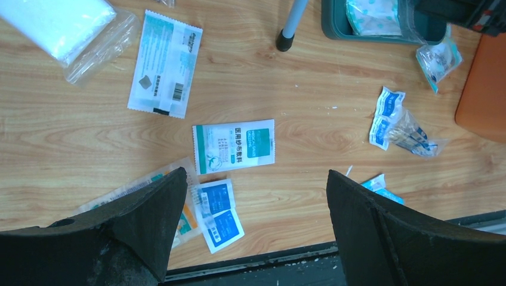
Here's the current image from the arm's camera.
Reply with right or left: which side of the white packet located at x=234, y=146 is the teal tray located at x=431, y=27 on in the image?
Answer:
right
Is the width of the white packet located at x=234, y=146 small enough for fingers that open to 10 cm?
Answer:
yep
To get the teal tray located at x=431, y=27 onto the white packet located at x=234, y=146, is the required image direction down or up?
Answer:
down
